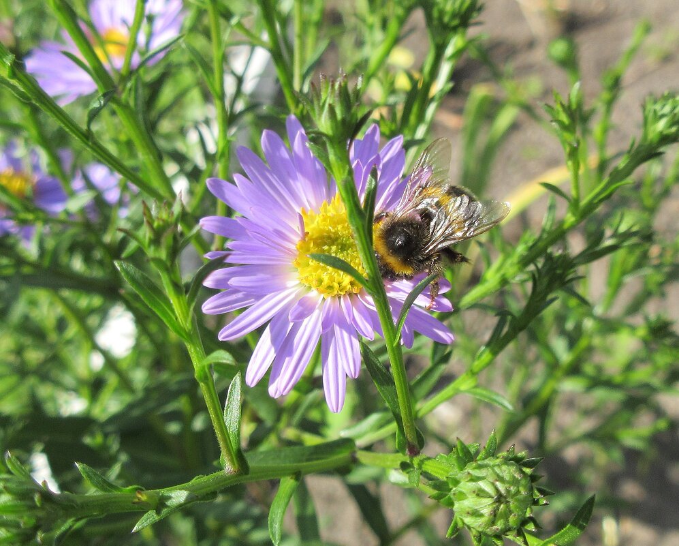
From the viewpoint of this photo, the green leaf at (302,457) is 11.7 cm away.
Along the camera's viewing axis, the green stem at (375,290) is 9.6 cm out.
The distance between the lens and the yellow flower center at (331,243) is 12.3 cm.
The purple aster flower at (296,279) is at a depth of 11.9 cm.
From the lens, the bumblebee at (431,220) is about 12.6 cm away.
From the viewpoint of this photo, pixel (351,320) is 11.3 cm away.
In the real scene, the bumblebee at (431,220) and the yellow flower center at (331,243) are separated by 1.4 cm, point to point.
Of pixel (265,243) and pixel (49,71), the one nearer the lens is pixel (265,243).
